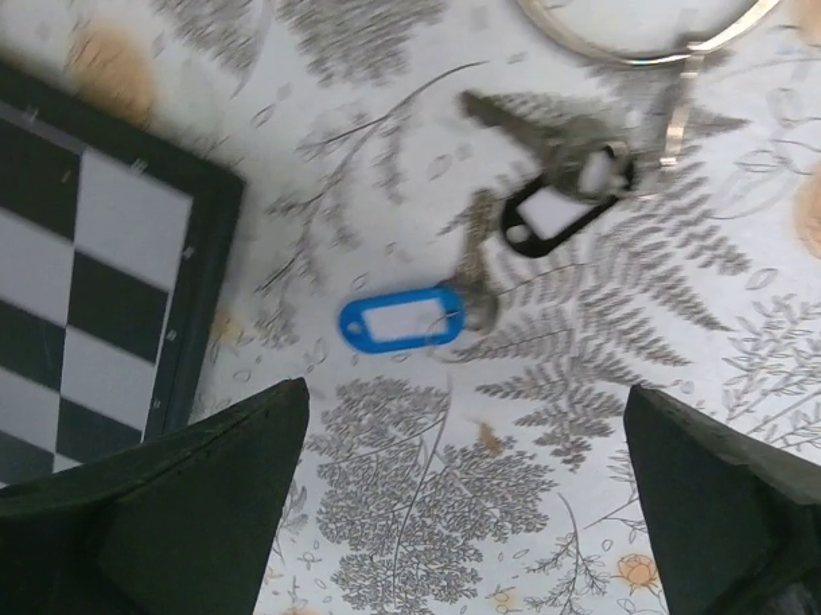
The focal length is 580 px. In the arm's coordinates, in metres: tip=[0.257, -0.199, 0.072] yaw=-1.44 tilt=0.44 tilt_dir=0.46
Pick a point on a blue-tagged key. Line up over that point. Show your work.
Blue-tagged key: pixel (399, 322)
Spot straight below the gripper: (491, 306)
Error right in the picture ≈ -0.033 m
Error up in the picture ≈ -0.009 m
Picture right, in the arm's axes = (cos(yaw), sin(yaw)) = (cos(-1.44), sin(-1.44)) = (0.130, -0.991)
Picture up, in the arm's axes = (-sin(yaw), cos(yaw)) = (0.991, 0.130)
Move = error right × picture right + error up × picture up = -0.033 × (0.130, -0.991) + (-0.009) × (0.991, 0.130) = (-0.013, 0.032) m
Target = tip + move = (0.257, -0.199) + (-0.013, 0.032) = (0.244, -0.167) m
Distance to move = √((-0.013)² + 0.032²) = 0.035 m
Lined up already (within 0.02 m)? 0.035 ≥ 0.02, so no
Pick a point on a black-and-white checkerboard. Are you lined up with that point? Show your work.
Black-and-white checkerboard: pixel (46, 249)
Spot straight below the gripper: (491, 306)
Error right in the picture ≈ -0.152 m
Error up in the picture ≈ 0.019 m
Picture right, in the arm's axes = (cos(yaw), sin(yaw)) = (cos(-1.44), sin(-1.44)) = (0.130, -0.991)
Picture up, in the arm's axes = (-sin(yaw), cos(yaw)) = (0.991, 0.130)
Move = error right × picture right + error up × picture up = -0.152 × (0.130, -0.991) + 0.019 × (0.991, 0.130) = (-0.001, 0.153) m
Target = tip + move = (0.257, -0.199) + (-0.001, 0.153) = (0.256, -0.046) m
Distance to move = √((-0.001)² + 0.153²) = 0.153 m
Lined up (within 0.02 m)? 0.153 ≥ 0.02, so no
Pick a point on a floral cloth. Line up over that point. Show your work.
Floral cloth: pixel (806, 292)
Spot straight below the gripper: (491, 306)
Error right in the picture ≈ 0.101 m
Error up in the picture ≈ 0.012 m
Picture right, in the arm's axes = (cos(yaw), sin(yaw)) = (cos(-1.44), sin(-1.44)) = (0.130, -0.991)
Picture up, in the arm's axes = (-sin(yaw), cos(yaw)) = (0.991, 0.130)
Move = error right × picture right + error up × picture up = 0.101 × (0.130, -0.991) + 0.012 × (0.991, 0.130) = (0.025, -0.099) m
Target = tip + move = (0.257, -0.199) + (0.025, -0.099) = (0.282, -0.298) m
Distance to move = √(0.025² + (-0.099)²) = 0.102 m
Lined up already (within 0.02 m)? 0.102 ≥ 0.02, so no
